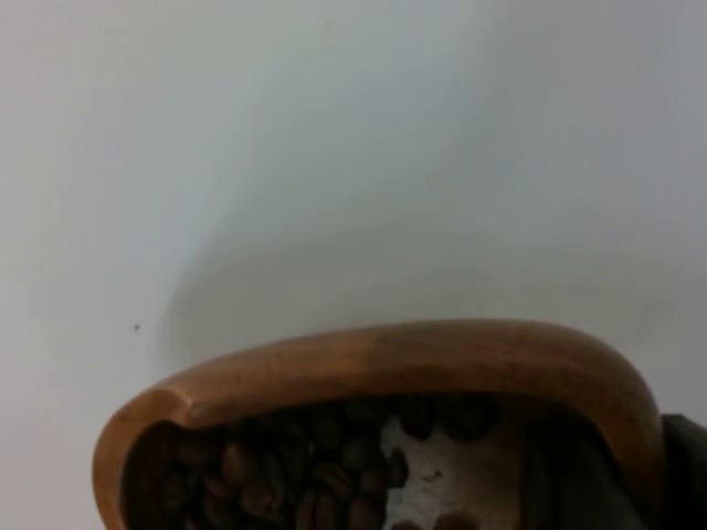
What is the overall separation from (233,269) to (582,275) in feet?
0.264

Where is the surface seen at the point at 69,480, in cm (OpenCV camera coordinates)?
(-6.7, 4.7, 16.1)

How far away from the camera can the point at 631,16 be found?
152mm

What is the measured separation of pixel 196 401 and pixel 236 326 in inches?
1.94

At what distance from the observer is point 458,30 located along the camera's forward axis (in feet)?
0.499

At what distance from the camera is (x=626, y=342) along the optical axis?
157 millimetres

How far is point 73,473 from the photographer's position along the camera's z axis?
0.161m

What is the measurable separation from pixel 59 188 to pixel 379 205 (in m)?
0.073

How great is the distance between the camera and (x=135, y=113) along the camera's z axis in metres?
0.154

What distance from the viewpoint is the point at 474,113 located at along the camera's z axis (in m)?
0.153

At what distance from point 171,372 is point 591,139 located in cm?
11.0

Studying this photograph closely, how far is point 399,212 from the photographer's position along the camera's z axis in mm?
155

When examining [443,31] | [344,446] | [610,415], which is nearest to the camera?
[610,415]

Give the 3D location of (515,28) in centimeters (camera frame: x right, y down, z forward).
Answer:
(3.6, -5.7, 15.2)

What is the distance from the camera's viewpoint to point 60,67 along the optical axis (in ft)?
0.502

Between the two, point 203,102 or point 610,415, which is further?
point 203,102

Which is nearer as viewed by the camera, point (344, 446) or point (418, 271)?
point (344, 446)

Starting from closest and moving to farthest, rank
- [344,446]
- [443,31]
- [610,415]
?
1. [610,415]
2. [344,446]
3. [443,31]

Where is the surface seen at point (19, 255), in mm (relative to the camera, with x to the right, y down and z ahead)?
(-77, -7, 157)

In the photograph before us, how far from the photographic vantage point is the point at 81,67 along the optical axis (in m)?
0.153

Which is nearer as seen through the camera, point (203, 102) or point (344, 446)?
point (344, 446)

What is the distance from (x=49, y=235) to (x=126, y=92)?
0.037m
